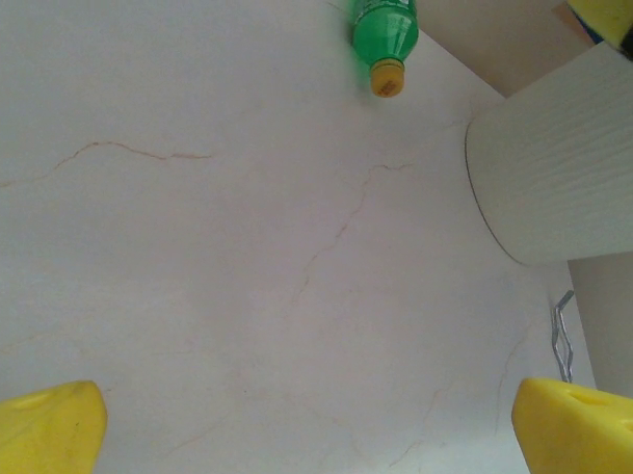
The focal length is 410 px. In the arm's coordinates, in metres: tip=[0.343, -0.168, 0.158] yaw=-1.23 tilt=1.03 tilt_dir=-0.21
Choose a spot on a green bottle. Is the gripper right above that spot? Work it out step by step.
Green bottle: at (387, 23)
Spot straight below the gripper: (116, 405)
Offset right in the image ≈ 0.166 m
Offset up in the image ≈ 0.319 m
Image right, in the arm's axes = (cos(yaw), sin(yaw)) = (cos(-1.23), sin(-1.23)) = (0.334, -0.942)
Image up, in the arm's axes = (-sin(yaw), cos(yaw)) = (0.942, 0.334)
Move = offset right × image right + offset up × image up = 0.166 × (0.334, -0.942) + 0.319 × (0.942, 0.334) = (0.356, -0.050) m
New position = tip + move = (0.343, -0.168) + (0.356, -0.050) = (0.699, -0.218) m
Length of the move = √(0.356² + (-0.050)²) = 0.359 m
Lined up (within 0.02 m)? 0.359 ≥ 0.02, so no
